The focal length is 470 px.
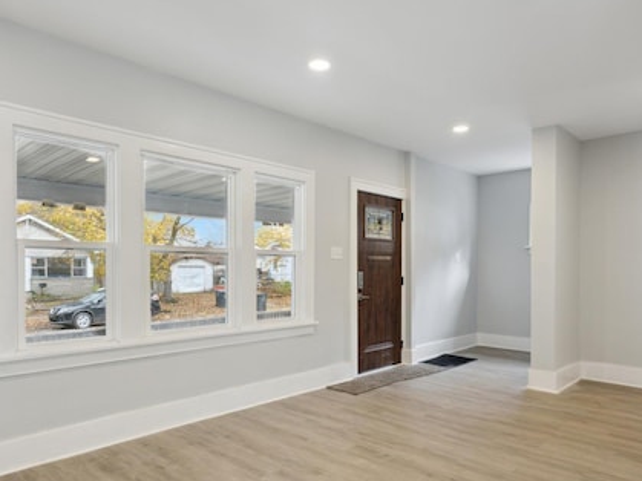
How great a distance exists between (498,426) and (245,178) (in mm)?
3081

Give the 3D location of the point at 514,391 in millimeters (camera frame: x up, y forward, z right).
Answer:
(-1591, 4788, 2032)

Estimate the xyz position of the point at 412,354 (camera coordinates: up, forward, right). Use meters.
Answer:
(-1.52, 6.09, 1.22)

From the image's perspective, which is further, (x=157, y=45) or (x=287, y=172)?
(x=287, y=172)

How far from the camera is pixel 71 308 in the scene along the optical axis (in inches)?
132

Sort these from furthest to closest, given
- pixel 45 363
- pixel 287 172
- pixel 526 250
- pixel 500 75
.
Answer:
pixel 526 250, pixel 287 172, pixel 500 75, pixel 45 363

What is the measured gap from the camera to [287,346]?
467 cm

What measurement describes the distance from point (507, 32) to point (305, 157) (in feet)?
7.71

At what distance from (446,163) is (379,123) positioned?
215 cm

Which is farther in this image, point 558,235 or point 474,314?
point 474,314

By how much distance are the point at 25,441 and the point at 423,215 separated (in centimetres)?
507

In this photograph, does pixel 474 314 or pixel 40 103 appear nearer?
pixel 40 103

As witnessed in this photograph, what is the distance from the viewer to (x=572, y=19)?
2960 millimetres

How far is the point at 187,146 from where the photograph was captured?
157 inches

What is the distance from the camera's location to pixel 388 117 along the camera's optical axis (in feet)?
15.9

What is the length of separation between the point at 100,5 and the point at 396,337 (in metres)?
4.73

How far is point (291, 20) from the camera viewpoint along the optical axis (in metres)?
3.05

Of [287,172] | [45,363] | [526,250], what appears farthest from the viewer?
[526,250]

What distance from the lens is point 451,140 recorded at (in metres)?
5.65

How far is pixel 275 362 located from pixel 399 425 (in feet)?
4.51

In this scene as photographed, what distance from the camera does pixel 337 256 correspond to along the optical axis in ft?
17.3

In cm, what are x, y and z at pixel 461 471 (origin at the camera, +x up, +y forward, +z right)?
(-148, 290, 91)

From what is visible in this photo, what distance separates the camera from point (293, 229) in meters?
4.97
